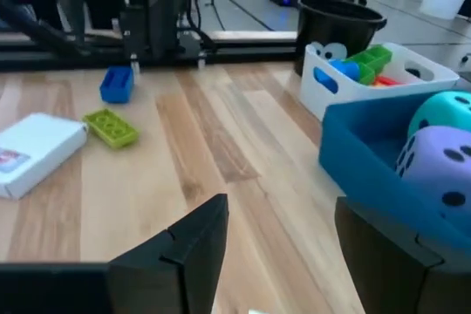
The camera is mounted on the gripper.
Suppose the photo is turned upside down. Does the cyan die located at 465,113 end up nearer the bottom than the purple die located at 456,170? Return JSON. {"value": "yes"}
Suppose the cyan die located at 465,113 were carried across to the other side of the gripper. Would the gripper then be to the left of it, as the camera sees it? Return JSON. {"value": "no"}
If the gripper was sweeping leftward in the camera view to line up with the purple die located at 456,170 and stopped now, which describes its error, stopped short or overshot? Return JSON. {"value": "overshot"}
